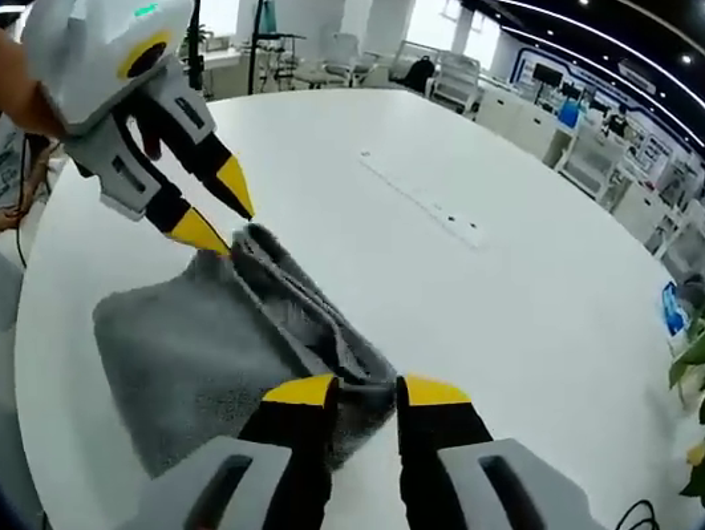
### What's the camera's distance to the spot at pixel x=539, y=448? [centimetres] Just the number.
16.5

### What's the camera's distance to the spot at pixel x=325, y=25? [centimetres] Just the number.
346.3

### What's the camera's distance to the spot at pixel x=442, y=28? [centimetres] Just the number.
405.6

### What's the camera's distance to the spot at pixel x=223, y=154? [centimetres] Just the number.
17.5

